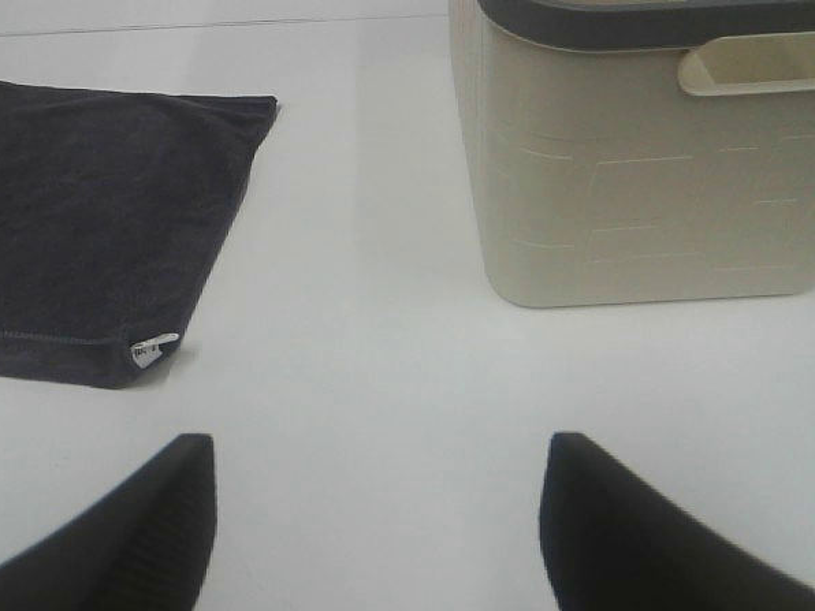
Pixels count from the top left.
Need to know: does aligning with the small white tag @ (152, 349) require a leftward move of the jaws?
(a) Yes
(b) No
a
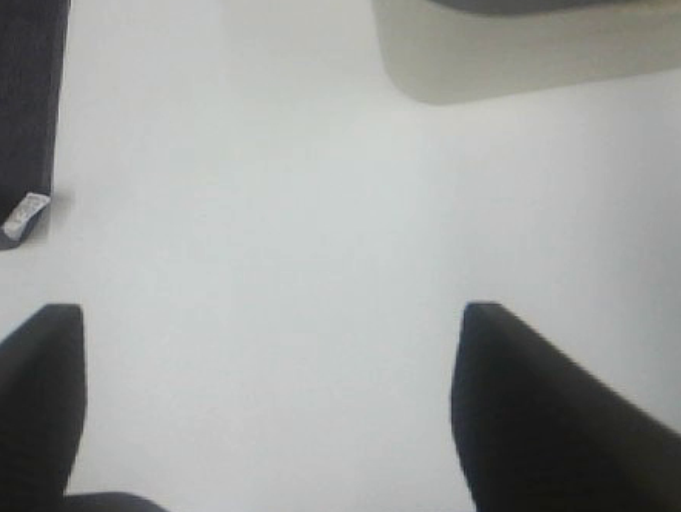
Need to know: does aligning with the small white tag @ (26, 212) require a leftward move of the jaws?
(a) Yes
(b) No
a
